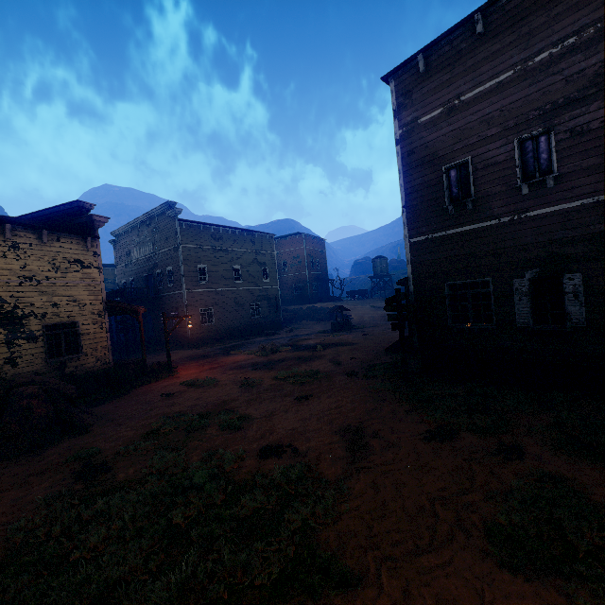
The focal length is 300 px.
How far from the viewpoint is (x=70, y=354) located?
45.3 feet

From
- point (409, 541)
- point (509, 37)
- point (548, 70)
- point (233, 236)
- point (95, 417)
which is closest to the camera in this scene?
point (409, 541)

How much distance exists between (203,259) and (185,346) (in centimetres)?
805

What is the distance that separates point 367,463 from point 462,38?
1233cm

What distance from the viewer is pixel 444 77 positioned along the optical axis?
32.1ft

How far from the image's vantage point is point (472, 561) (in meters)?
3.56

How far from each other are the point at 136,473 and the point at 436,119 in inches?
518

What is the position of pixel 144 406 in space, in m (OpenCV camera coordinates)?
(-5.79, 3.82, 11.06)

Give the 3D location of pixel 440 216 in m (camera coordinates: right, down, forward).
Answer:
(4.67, -2.94, 10.27)

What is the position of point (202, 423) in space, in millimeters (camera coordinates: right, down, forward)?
(-2854, 3449, 8656)

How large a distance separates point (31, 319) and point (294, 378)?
10375mm

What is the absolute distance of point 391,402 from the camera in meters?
8.70

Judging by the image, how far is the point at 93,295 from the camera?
13828 mm

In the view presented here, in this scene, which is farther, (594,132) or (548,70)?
(548,70)

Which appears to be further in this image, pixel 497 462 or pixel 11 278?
pixel 11 278

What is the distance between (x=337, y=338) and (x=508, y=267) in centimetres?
1476

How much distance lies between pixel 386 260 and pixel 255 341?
97.4ft

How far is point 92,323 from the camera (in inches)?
538

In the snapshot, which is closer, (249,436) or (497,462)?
(497,462)

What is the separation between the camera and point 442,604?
10.3ft

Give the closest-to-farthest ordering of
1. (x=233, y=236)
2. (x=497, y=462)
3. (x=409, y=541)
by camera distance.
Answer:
(x=409, y=541)
(x=497, y=462)
(x=233, y=236)

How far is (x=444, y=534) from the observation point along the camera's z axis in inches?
157

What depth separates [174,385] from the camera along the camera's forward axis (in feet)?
45.1
